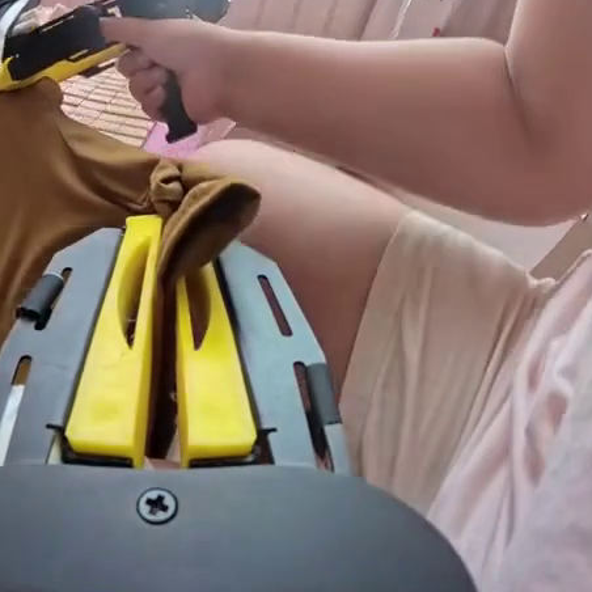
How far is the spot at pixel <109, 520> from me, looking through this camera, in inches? 2 in
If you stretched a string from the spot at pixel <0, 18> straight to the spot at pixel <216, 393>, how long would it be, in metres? 0.83 m
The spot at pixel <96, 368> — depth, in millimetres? 68 mm
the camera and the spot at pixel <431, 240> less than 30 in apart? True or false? true
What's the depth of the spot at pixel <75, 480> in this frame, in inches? 2 in
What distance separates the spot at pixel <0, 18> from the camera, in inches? 16 in
